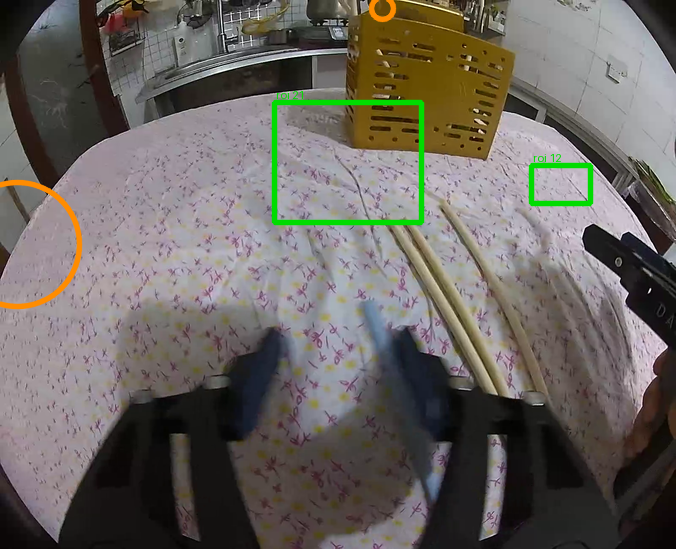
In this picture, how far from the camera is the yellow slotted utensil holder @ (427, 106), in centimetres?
19.0 cm
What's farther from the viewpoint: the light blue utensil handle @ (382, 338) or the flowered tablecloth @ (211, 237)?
the flowered tablecloth
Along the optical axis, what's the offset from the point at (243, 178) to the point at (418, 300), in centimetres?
-5.9 cm
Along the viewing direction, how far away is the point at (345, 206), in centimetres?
17.4 cm
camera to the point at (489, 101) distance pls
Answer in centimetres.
18.0 cm
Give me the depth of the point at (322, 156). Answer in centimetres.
21.0 cm
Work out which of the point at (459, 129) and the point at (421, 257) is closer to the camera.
the point at (421, 257)
